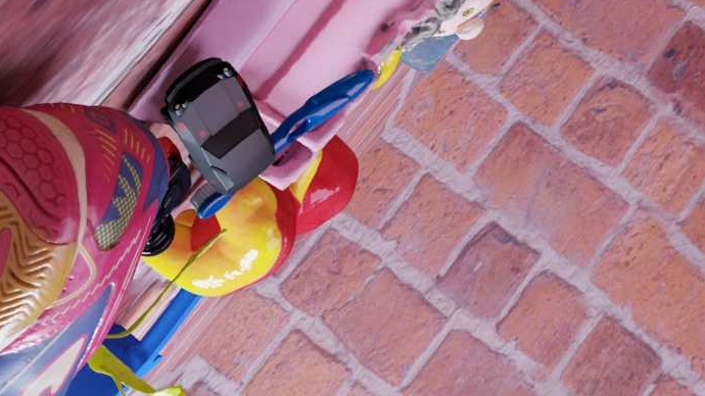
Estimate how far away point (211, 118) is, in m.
0.455
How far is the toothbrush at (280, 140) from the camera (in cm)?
53.2
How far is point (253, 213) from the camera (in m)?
0.702
